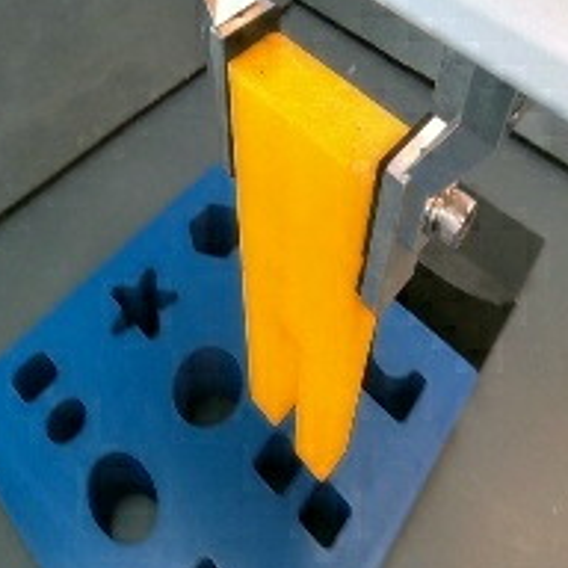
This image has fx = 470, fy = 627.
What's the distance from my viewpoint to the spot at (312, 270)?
around 14.8 centimetres

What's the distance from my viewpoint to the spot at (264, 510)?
around 24.3 centimetres

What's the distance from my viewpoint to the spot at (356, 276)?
around 13.9 centimetres

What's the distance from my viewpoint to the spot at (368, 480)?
around 25.4 centimetres

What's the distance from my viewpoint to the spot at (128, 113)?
around 46.7 centimetres

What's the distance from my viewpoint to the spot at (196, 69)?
around 51.4 centimetres

